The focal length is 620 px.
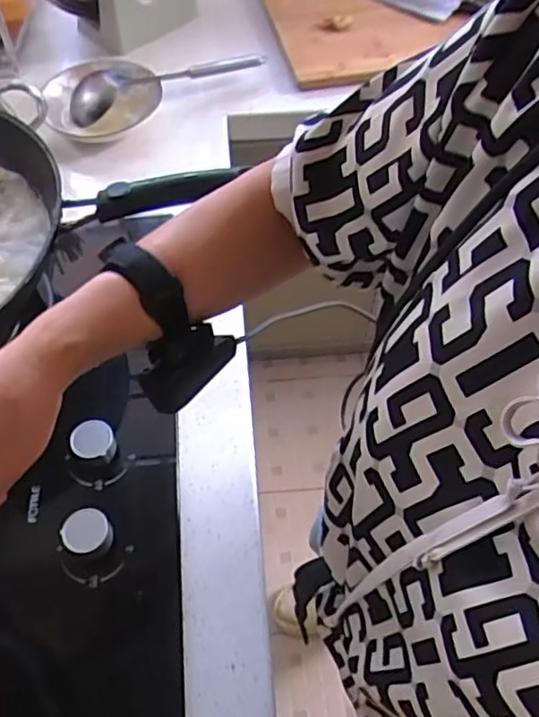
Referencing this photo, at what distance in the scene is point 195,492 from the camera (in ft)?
1.95

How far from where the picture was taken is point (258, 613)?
537mm

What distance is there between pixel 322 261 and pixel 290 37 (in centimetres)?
70.4

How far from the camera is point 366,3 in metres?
1.00

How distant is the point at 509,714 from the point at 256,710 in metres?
0.31

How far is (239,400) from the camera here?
2.108ft

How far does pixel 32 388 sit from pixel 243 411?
319mm

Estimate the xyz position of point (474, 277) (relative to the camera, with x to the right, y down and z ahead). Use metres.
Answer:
(0.087, -0.034, 0.264)

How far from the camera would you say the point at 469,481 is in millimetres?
272

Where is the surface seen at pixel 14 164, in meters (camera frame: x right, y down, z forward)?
(-0.270, -0.206, 0.651)

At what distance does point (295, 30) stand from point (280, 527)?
95.1 centimetres

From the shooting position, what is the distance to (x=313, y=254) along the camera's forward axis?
39.3 centimetres

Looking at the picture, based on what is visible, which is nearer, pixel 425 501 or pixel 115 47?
pixel 425 501

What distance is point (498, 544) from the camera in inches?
10.31

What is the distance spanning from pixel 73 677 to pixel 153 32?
0.97 metres

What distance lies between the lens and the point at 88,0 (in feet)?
3.19

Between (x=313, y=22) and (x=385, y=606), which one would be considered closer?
(x=385, y=606)

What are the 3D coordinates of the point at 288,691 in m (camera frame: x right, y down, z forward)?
(0.037, 0.641, 1.196)

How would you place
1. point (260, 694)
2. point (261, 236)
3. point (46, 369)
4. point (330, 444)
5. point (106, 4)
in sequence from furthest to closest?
point (330, 444) → point (106, 4) → point (260, 694) → point (261, 236) → point (46, 369)

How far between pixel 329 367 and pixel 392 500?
126.8 centimetres

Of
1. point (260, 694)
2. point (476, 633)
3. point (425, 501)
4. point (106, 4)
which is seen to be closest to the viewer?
point (476, 633)

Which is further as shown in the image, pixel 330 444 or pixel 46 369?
pixel 330 444

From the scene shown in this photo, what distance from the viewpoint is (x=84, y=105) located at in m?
0.86
